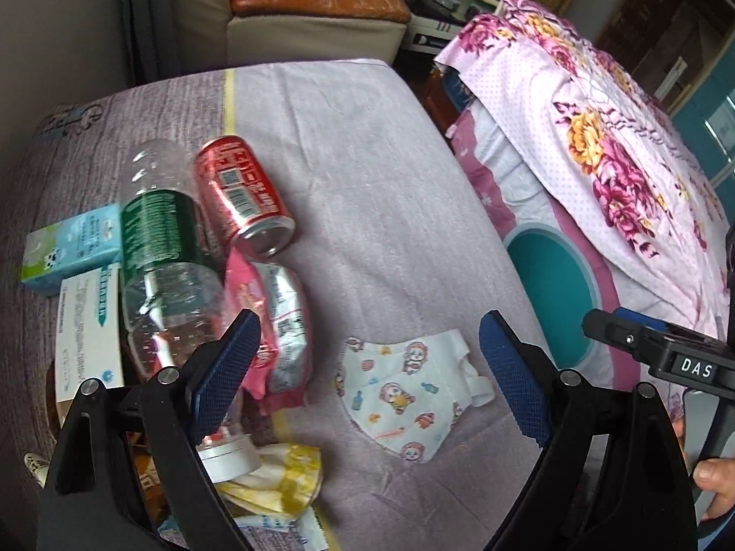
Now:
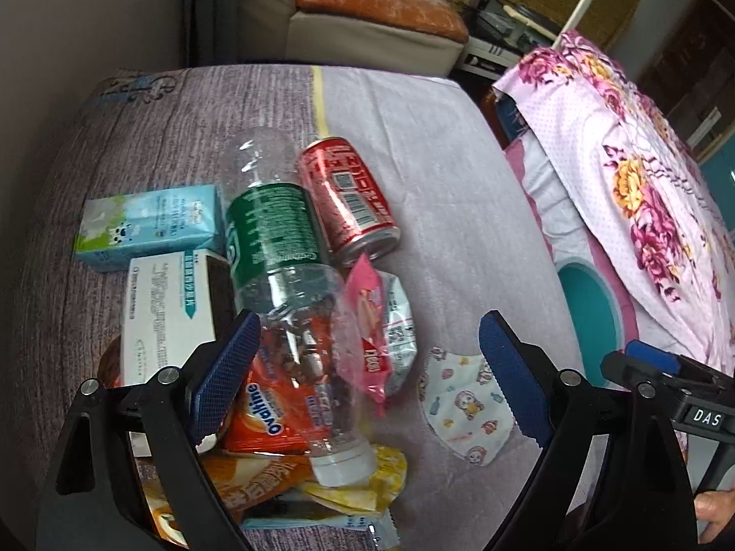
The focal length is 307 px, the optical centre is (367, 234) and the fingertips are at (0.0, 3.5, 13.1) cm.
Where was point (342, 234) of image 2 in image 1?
[226, 231]
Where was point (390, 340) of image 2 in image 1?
[280, 333]
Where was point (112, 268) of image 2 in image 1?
[54, 292]
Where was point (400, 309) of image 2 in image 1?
[288, 300]
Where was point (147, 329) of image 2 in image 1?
[70, 339]
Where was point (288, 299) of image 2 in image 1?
[154, 299]
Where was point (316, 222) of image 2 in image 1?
[193, 223]
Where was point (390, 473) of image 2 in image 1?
[300, 473]
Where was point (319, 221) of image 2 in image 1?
[203, 221]
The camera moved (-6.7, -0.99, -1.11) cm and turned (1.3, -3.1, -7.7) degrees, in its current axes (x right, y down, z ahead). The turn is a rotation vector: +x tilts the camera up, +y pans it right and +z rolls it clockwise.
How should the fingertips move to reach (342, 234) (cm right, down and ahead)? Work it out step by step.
Match in image 1: (226, 231)
Lens distortion: too large to triangulate
Depth ~ 21.0 cm
Right of the camera = (x - centre x) * depth / focal length = (342 - 367) * 21.0 / 307 = -1.7 cm
Down from the camera = (y - centre y) * depth / focal length = (234 - 234) * 21.0 / 307 = 0.0 cm
From the fingertips = (right, down, depth) - fingertips = (-1.7, 0.0, 21.0) - (0.0, 3.5, 13.1) = (-1.7, -3.5, 7.9) cm
Would the fingertips close on that exact spot? no
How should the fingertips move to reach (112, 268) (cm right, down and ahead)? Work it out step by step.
Match in image 1: (54, 292)
Lens distortion: too large to triangulate
Depth ~ 18.3 cm
Right of the camera ~ -20.5 cm
Down from the camera ~ 2.8 cm
From the fingertips = (right, down, depth) - fingertips = (-20.5, 2.8, 18.3) - (0.0, 3.5, 13.1) = (-20.5, -0.7, 5.2) cm
Would the fingertips close on that exact spot? no
